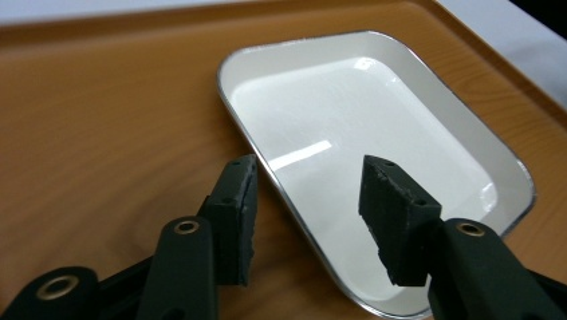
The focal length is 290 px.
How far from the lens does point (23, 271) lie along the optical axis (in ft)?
0.336

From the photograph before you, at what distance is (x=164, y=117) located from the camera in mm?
152

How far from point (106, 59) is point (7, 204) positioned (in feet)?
0.291

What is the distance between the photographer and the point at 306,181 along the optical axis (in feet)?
0.502

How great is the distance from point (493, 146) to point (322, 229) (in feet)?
0.435

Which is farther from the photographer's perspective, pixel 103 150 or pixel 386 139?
pixel 386 139

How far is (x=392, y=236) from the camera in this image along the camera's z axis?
0.079 meters

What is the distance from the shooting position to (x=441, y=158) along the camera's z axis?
19.0 cm

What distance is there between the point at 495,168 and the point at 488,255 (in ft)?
0.526

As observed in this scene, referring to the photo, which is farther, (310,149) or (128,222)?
(310,149)

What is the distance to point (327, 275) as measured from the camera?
13.0cm

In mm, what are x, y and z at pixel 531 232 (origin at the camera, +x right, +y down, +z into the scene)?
(153, 45, 177)

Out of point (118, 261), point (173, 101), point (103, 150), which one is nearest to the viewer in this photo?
point (118, 261)

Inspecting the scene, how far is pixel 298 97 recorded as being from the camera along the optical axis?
0.185 metres

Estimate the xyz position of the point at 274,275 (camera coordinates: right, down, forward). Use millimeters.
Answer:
(-4, 49, 124)

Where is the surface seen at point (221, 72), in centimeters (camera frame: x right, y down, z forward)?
(-3.3, -4.7, 15.8)

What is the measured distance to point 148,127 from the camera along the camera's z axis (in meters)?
0.146

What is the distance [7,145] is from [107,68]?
60 mm

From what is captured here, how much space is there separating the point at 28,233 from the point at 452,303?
5.50 inches

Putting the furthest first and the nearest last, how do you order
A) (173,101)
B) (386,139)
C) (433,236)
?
(386,139) → (173,101) → (433,236)

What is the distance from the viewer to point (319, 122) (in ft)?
0.585

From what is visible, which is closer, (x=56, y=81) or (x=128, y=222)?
(x=128, y=222)

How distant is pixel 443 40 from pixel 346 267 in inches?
9.96
